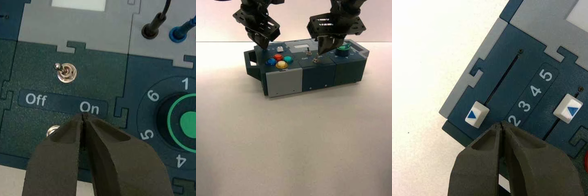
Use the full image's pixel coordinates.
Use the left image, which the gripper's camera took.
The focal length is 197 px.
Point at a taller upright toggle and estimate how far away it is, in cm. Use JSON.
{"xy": [65, 72], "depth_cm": 17.0}
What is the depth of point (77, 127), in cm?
10.8
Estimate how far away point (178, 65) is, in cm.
16.3
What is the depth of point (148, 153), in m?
0.077
